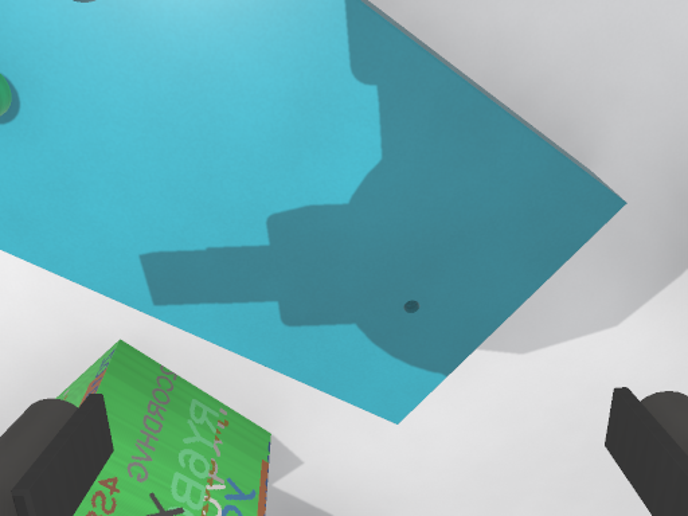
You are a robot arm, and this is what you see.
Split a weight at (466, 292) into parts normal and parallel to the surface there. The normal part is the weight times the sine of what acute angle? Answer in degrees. 90°
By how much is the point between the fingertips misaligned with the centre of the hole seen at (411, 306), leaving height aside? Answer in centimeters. 3.2 centimeters
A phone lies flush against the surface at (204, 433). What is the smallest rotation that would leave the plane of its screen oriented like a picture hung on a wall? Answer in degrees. 0°
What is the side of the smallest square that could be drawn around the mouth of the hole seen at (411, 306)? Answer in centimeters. 0.4 centimeters
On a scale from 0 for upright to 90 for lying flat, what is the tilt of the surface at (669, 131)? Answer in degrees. 90°
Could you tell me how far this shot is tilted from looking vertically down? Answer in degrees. 32°
